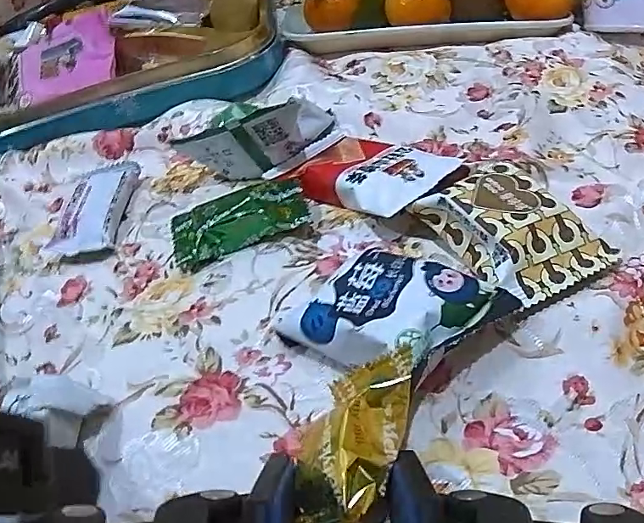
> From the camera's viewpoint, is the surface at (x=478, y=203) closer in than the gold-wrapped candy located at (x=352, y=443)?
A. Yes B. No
B. No
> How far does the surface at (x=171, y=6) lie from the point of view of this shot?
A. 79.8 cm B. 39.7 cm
B. 39.7 cm
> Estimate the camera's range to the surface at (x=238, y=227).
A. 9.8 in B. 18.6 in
A. 9.8 in
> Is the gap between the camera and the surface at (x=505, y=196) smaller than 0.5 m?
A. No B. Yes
B. Yes
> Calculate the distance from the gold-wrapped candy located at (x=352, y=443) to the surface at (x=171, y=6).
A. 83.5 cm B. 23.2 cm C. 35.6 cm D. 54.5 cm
C. 35.6 cm
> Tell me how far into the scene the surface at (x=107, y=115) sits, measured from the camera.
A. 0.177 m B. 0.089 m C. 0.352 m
C. 0.352 m
